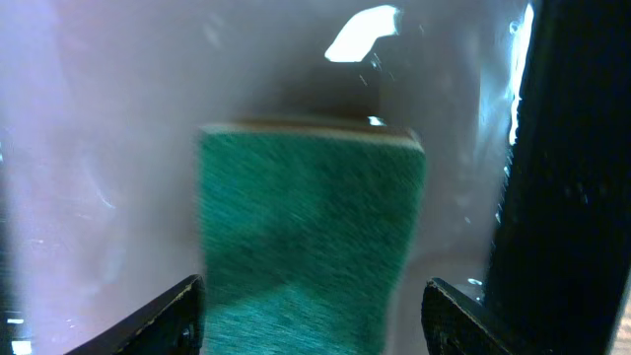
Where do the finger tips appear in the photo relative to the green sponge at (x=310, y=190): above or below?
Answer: In the photo, the finger tips are below the green sponge at (x=310, y=190).
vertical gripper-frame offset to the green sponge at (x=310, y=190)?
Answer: About 1.4 inches up.
